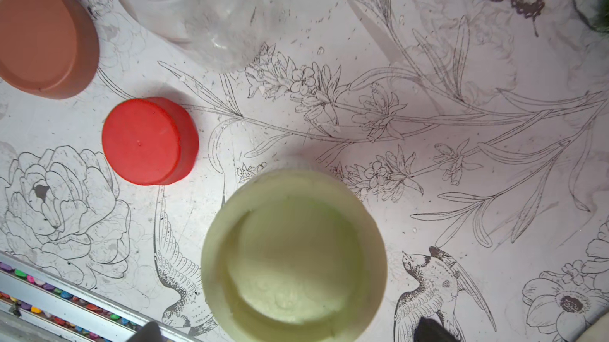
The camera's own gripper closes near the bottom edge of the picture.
(1) Where's the emptied jar relative to the claw, left or right? Reply in plain English.
Solution: Left, no doubt.
(2) How long is a straight line from the fingertips to the brown lid located at (x=36, y=27)? Use m. Reply in plain English.
Solution: Approximately 0.286 meters.
(3) sideways offset the red lid located at (x=149, y=134) vs gripper
Use m. Reply in plain English.
Solution: Maybe 0.112 meters left.
(4) The red lid located at (x=149, y=134): does the gripper go up or down in its camera picture to point straight at it? Reply in plain English.
Solution: Up, in its own frame.
(5) How far ahead along the tool axis is the red lid located at (x=149, y=134) from the TCP? Use m. Reply in plain English.
Solution: Still 0.139 meters.
